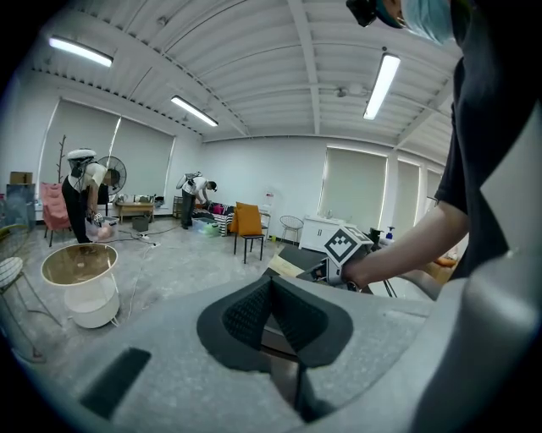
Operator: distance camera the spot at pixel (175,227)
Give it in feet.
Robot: I'd estimate 9.1 feet.
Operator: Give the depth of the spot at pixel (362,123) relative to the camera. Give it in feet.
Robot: I'd estimate 6.6 feet.
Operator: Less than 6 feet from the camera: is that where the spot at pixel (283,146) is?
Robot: No.
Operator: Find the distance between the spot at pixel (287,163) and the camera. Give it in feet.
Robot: It's about 10.3 feet away.
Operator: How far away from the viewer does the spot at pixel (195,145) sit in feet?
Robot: Around 12.4 feet.
